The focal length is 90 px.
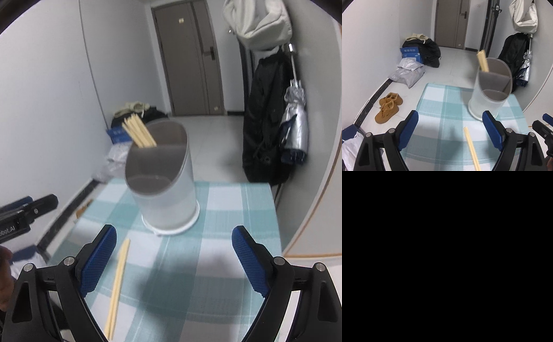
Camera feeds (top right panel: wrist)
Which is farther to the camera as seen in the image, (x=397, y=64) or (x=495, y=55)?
(x=397, y=64)

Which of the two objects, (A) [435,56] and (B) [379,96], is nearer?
(B) [379,96]

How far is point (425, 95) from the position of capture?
34.6cm

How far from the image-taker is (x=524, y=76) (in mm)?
373

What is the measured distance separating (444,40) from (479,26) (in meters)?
1.022

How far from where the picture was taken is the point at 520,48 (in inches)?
14.43

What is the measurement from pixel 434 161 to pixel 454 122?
135mm

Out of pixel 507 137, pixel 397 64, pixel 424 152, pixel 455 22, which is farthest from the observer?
pixel 455 22

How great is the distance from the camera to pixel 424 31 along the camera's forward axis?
173.8 centimetres

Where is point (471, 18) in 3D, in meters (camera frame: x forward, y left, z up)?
(1.797, -0.598, 1.722)

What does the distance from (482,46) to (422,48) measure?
149.9 cm

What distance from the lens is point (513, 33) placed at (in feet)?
1.806

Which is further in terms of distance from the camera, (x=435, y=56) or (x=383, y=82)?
(x=435, y=56)

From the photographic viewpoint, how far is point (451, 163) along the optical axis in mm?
165

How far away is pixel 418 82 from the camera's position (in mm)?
1084

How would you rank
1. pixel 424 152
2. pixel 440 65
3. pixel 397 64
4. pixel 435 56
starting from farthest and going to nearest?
pixel 440 65, pixel 435 56, pixel 397 64, pixel 424 152

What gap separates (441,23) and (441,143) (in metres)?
2.584

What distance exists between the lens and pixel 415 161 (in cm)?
15.6

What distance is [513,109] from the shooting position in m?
0.313

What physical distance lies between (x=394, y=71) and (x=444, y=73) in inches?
26.75

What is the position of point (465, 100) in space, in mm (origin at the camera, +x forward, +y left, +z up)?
(350, -71, -58)

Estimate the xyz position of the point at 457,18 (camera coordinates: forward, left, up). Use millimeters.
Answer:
(1883, -251, 1731)

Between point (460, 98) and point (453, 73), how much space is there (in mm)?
1000
